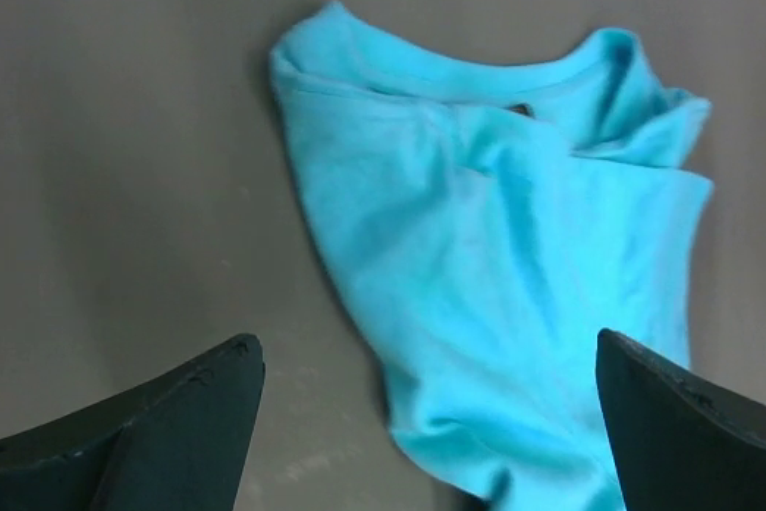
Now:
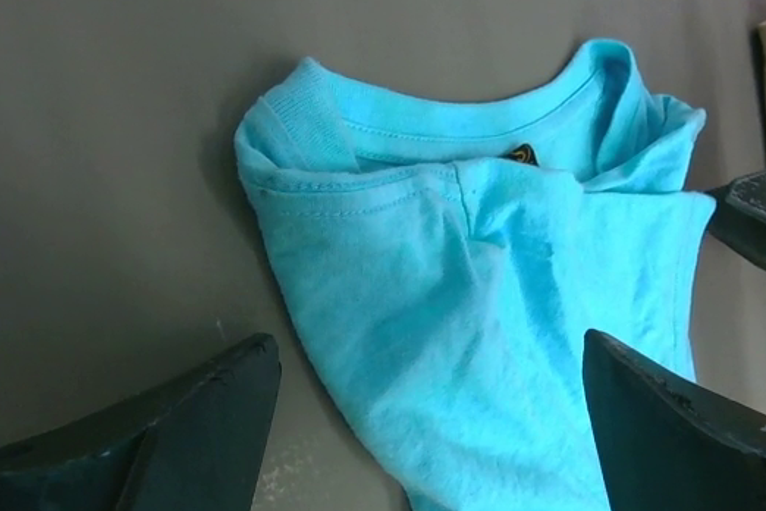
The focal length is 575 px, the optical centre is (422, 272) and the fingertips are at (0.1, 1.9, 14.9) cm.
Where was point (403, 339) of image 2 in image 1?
[389, 230]
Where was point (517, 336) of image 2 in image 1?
[495, 257]
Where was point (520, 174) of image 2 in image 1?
[509, 120]
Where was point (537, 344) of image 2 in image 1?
[517, 273]
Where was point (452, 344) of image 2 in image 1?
[431, 244]
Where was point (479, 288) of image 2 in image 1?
[457, 202]
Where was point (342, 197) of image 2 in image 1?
[348, 102]
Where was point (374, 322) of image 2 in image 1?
[367, 212]
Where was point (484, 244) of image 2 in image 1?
[471, 171]
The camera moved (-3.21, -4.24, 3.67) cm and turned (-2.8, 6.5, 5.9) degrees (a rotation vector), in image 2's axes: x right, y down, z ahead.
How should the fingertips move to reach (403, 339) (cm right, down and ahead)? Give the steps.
Same point in image 1: (389, 230)
Lens distortion: small
With the camera's turn undone = (389, 230) rotated by (2.8, -6.5, -5.9) degrees = (317, 208)
Parallax in y = 208 - 339 = -131 px
Pixels from centre = 208 - 272 = -64 px
Depth = (focal length * move down - pixels from centre * move ahead) / parallax = (575 * (-4.24) - (-64) * 3.67) / (-131) = (-2438 - (-234.88)) / (-131) = -2203.12 / (-131) = 16.8 cm
Right of the camera = (x - centre x) * depth / focal length = (403 - 422) * 16.8 / 575 = -0.6 cm
Down from the camera = (y - centre y) * depth / focal length = (339 - 272) * 16.8 / 575 = 2.0 cm
From the fingertips = (right, down, depth) - fingertips = (-0.6, 2.0, 16.8) - (0.1, 1.9, 14.9) = (-0.7, 0.1, 1.9) cm
Would closing now pinch that exact spot? maybe
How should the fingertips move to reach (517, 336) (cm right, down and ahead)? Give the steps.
Same point in image 1: (495, 257)
Lens distortion: small
With the camera's turn undone = (495, 257) rotated by (2.8, -6.5, -5.9) degrees = (426, 225)
Parallax in y = 225 - 336 = -111 px
Pixels from centre = 225 - 272 = -47 px
Depth = (focal length * move down - pixels from centre * move ahead) / parallax = (575 * (-4.24) - (-47) * 3.67) / (-111) = (-2438 - (-172.49)) / (-111) = -2265.51 / (-111) = 20.4 cm
Right of the camera = (x - centre x) * depth / focal length = (517 - 422) * 20.4 / 575 = 3.4 cm
Down from the camera = (y - centre y) * depth / focal length = (336 - 272) * 20.4 / 575 = 2.3 cm
From the fingertips = (right, down, depth) - fingertips = (3.4, 2.3, 20.4) - (0.1, 1.9, 14.9) = (3.3, 0.4, 5.5) cm
Would closing now pinch that exact spot? no
